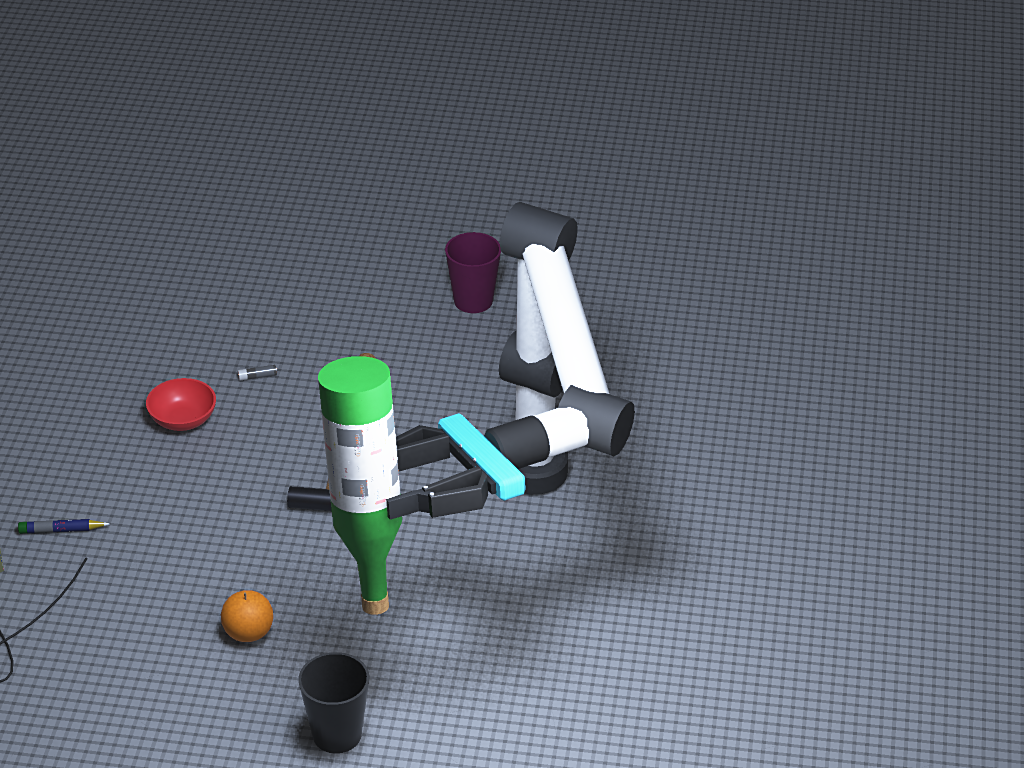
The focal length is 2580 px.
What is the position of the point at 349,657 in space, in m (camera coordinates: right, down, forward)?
(-0.182, 0.307, 2.894)

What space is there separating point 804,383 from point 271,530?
739 millimetres

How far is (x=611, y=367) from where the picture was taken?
11.225ft

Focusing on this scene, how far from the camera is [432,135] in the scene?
3.82 m

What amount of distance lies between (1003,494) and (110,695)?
1.14 meters

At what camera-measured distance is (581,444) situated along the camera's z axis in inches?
113.38

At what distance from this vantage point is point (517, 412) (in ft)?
10.44

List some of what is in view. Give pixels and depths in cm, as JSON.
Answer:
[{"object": "cup", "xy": [335, 699], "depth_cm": 293.2}, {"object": "battery", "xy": [257, 372], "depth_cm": 339.1}]

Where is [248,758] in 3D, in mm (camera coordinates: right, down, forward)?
(-297, 422, 2903)

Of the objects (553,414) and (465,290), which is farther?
(465,290)

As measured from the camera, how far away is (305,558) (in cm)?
314.5

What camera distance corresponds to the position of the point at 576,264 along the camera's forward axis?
141.28 inches

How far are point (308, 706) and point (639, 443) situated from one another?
655 mm

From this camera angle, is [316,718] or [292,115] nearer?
[316,718]

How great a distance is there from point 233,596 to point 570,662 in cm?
40.2

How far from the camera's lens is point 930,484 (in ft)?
10.67

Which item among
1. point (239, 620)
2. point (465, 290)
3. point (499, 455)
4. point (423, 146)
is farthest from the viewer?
point (423, 146)

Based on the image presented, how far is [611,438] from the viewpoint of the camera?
9.393 feet
